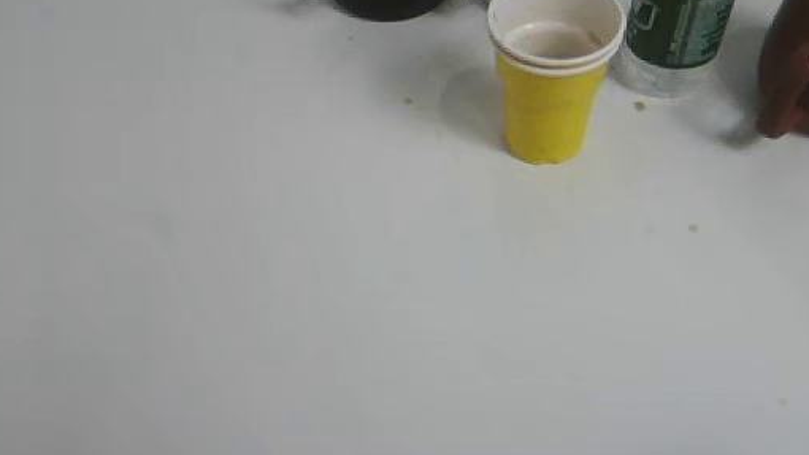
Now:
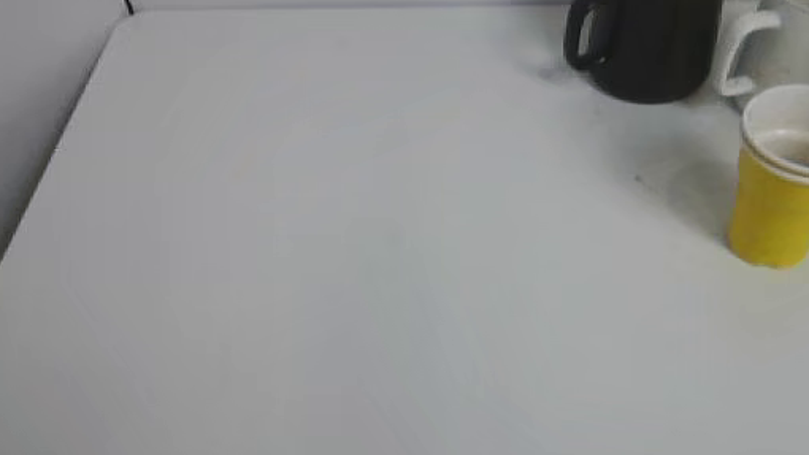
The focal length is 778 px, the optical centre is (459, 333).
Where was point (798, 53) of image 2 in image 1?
out of view
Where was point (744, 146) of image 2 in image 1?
[496, 49]
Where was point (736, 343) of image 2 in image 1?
[536, 247]
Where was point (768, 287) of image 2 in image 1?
[555, 185]
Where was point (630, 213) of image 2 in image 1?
[408, 139]
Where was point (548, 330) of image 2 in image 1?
[351, 281]
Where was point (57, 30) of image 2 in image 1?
out of view
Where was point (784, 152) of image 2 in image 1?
[535, 48]
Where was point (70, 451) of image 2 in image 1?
out of view
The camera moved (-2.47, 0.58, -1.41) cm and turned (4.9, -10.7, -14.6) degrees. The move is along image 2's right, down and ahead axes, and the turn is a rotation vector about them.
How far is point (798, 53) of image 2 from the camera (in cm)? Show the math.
In image 1: out of view, so can't triangulate
Depth by eye ≈ 49.7 cm
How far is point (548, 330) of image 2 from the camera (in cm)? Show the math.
In image 1: (351, 281)
Lens distortion: small
Without the rotation = (351, 281) rotated by (-4.9, 10.7, 14.6) degrees = (504, 340)
Parallax in x = 504 - 548 = -44 px
Pixels from centre = 504 - 459 = 45 px
Depth = (focal length * move right - pixels from centre * move ahead) / parallax = (778 * (-2.47) - 45 * (-1.41)) / (-44) = (-1921.66 - (-63.45)) / (-44) = -1858.21 / (-44) = 42.2 cm
